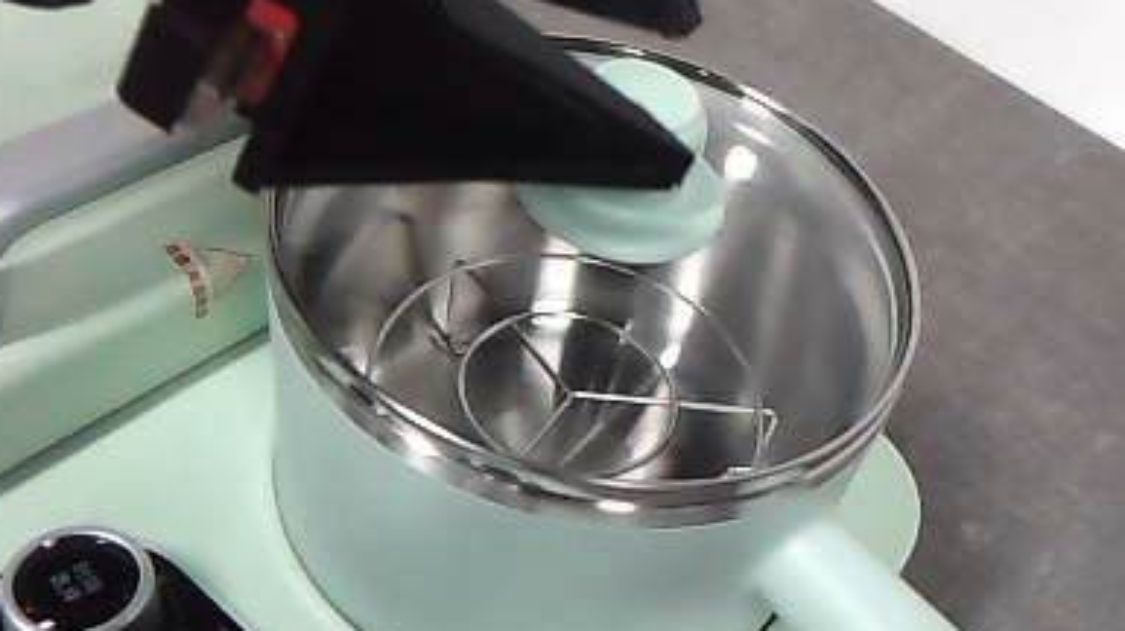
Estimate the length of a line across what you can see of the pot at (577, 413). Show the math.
Actual size ≈ 15.2 cm
Edge pixels: (318, 589), (898, 388)
Size in pixels = √((898 - 318)² + (589 - 388)²) = 614 px
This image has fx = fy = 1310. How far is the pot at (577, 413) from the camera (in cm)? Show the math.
Distance from the camera = focal length · actual size / size in pixels = 1310 · 15.2 / 614 = 32.4 cm
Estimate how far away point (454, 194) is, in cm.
34.3
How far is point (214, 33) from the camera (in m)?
0.229
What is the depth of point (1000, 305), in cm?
56.3
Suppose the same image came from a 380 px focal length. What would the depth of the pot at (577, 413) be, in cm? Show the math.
Distance from the camera = focal length · actual size / size in pixels = 380 · 15.2 / 614 = 9.4 cm
